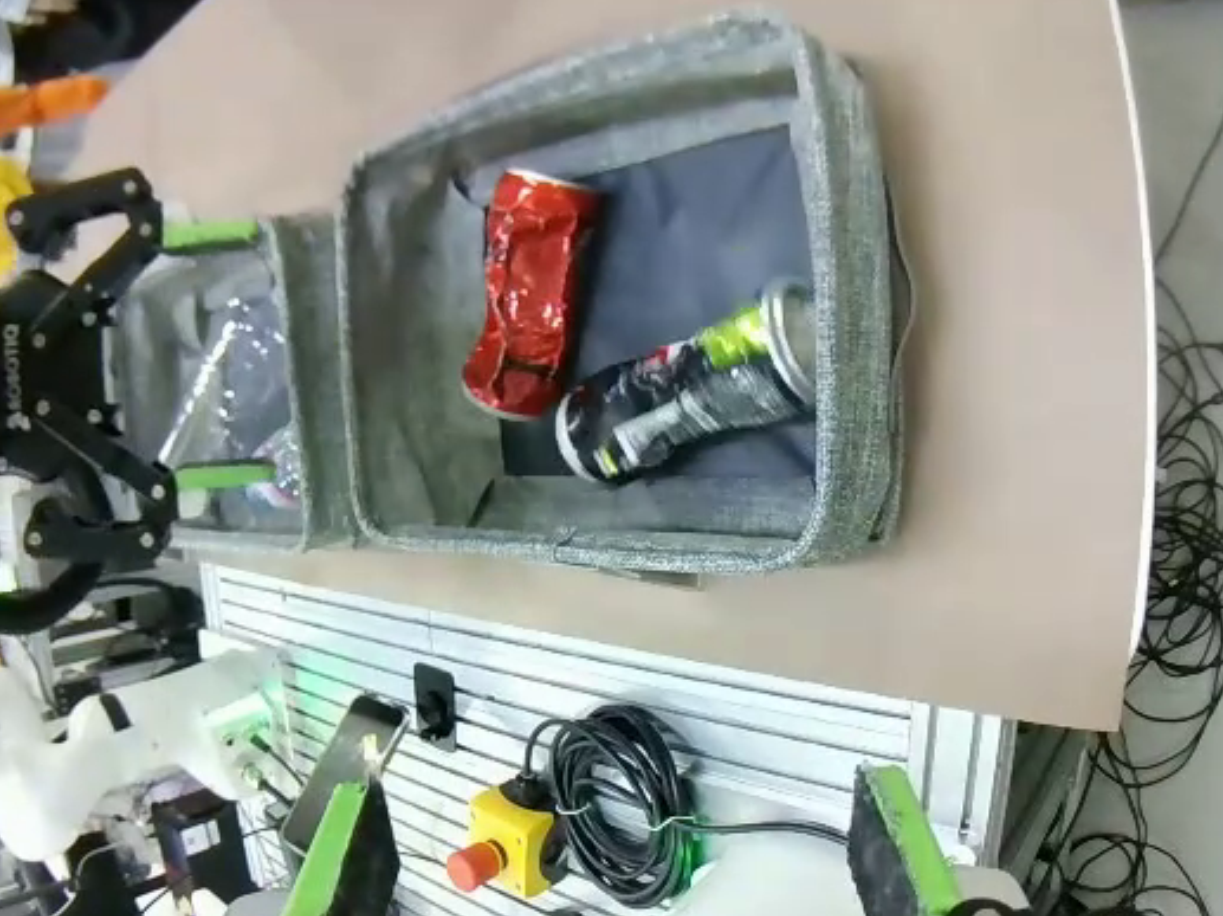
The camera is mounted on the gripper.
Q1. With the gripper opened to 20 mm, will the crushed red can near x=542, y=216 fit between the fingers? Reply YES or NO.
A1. NO

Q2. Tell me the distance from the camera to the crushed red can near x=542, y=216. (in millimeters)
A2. around 394 mm

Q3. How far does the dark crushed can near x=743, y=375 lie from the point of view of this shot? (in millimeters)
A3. around 349 mm

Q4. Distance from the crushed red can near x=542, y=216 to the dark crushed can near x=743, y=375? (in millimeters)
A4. around 134 mm

